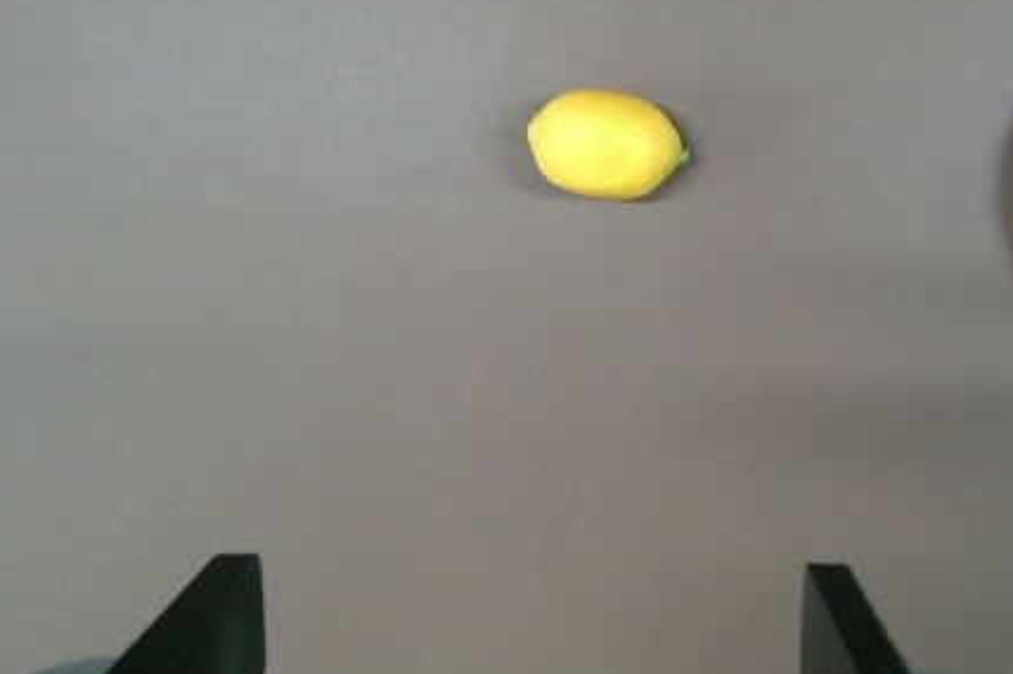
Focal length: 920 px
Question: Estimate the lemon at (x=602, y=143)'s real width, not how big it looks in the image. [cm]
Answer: 6.0cm.

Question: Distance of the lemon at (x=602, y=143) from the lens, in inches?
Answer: 20.2in.

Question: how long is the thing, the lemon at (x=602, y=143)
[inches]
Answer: 3.4in.

